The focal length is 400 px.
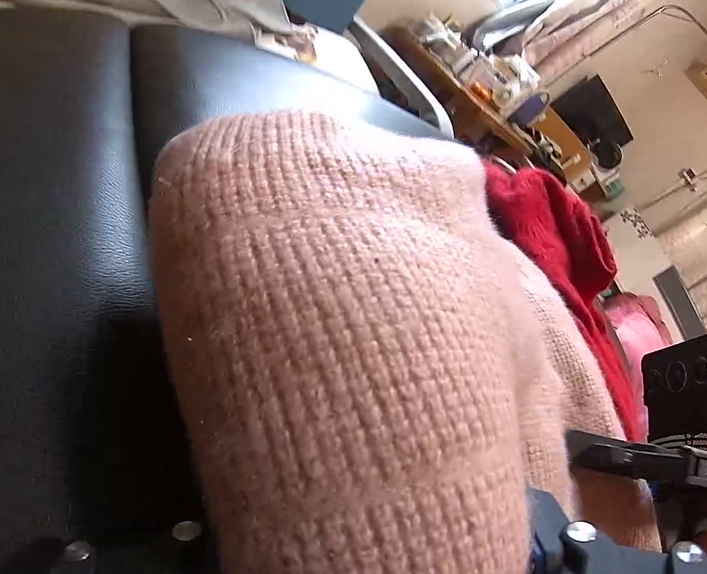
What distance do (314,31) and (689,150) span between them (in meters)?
2.917

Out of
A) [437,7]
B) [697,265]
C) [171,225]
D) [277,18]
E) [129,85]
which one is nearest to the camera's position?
[171,225]

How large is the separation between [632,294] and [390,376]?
2793 mm

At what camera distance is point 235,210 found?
8.1 cm

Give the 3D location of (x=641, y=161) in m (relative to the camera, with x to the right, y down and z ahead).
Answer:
(2.121, -1.046, 2.288)

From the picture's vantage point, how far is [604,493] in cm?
13.8

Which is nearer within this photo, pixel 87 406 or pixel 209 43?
pixel 87 406

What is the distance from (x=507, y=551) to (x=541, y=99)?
2.199 meters

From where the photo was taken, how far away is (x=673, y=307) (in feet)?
7.212

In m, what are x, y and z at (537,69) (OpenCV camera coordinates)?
(0.775, -0.998, 1.414)

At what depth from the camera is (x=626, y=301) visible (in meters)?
2.095

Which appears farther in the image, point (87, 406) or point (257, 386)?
point (87, 406)

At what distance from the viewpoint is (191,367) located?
0.075 meters

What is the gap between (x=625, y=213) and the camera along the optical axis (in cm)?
242.9

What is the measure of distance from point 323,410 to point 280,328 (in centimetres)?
1.7

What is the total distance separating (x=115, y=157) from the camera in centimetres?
16.1

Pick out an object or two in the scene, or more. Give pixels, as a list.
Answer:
- black leather seat (6, 220)

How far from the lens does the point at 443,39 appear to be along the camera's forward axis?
1161 millimetres
